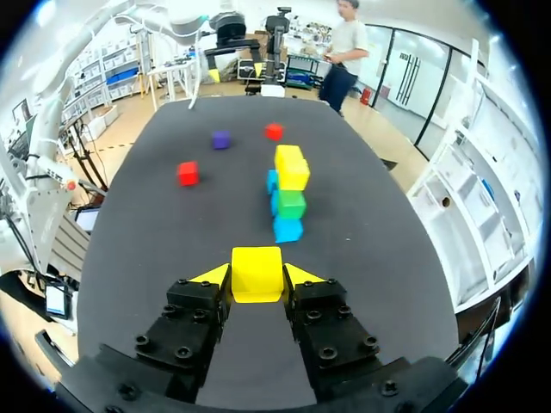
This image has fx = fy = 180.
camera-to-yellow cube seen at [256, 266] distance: 10 cm
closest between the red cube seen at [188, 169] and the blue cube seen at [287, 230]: the blue cube
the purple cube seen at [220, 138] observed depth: 36 cm
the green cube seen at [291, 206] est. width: 3 cm
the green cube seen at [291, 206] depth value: 22 cm
